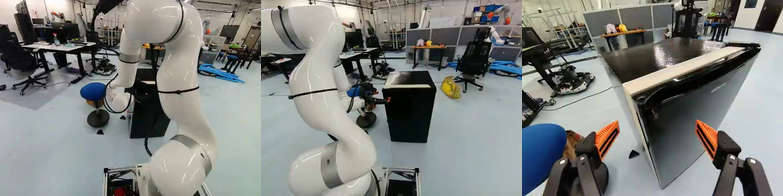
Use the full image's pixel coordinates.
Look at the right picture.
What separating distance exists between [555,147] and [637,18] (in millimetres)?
3026

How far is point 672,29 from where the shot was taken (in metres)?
2.139

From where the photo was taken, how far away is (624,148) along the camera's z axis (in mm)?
879

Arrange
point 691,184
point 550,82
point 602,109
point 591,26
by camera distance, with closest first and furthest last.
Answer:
point 691,184
point 602,109
point 550,82
point 591,26

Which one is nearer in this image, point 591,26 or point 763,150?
point 763,150

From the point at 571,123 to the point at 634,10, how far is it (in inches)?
105.64

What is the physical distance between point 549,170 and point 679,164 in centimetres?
53.3

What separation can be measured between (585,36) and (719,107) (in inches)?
219.26

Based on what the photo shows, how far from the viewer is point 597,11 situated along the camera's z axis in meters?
2.033

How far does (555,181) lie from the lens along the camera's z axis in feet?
0.267

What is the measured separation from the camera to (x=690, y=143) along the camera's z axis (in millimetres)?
415

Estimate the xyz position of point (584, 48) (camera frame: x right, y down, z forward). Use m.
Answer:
(-3.483, -2.615, 4.655)

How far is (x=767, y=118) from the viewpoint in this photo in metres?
0.990

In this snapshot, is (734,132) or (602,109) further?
(602,109)

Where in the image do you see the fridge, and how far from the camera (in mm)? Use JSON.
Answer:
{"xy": [685, 98], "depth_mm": 208}

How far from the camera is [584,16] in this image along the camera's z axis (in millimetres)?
2009

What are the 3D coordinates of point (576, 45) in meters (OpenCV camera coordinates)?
(-3.204, -2.246, 3.804)

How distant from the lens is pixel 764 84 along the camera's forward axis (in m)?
1.448
